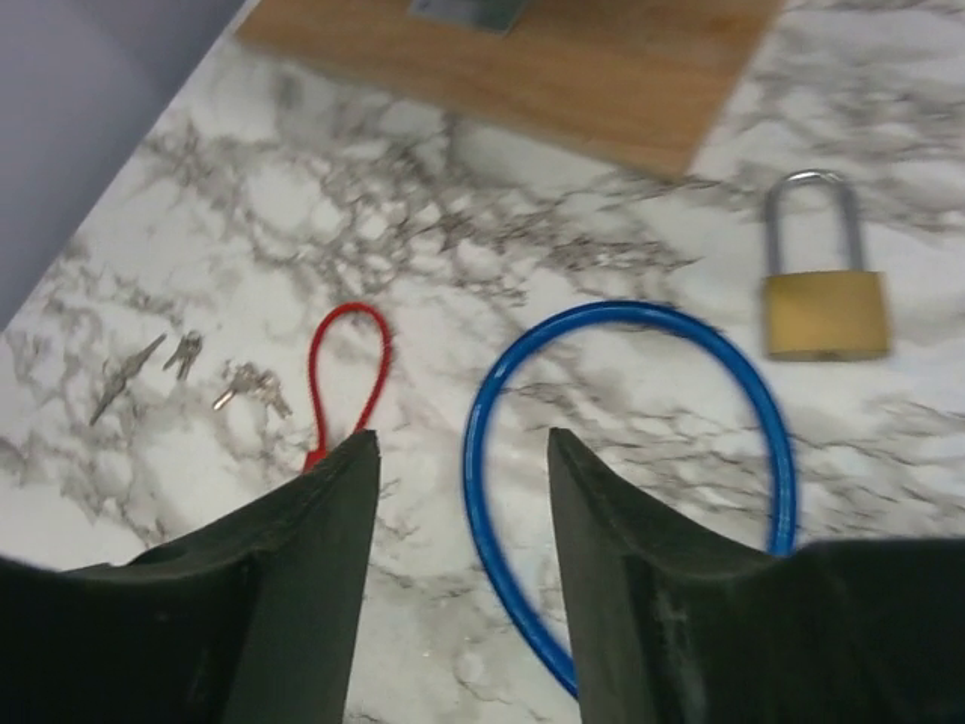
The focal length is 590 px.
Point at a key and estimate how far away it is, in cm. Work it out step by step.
Position in the image: (246, 380)
Edges: (215, 410), (256, 369)
Size in pixels = √((256 - 215)² + (410 - 369)²) = 58 px
True size ≈ 4.1 cm
Depth = focal length × true size / size in pixels = 590 × 4.1 / 58 = 41.7 cm
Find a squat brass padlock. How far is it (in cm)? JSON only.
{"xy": [825, 315], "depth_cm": 30.5}
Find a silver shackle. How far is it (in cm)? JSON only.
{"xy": [811, 177], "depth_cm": 34.4}
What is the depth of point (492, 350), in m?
0.37
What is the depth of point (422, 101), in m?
0.46
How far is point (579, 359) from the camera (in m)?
0.35
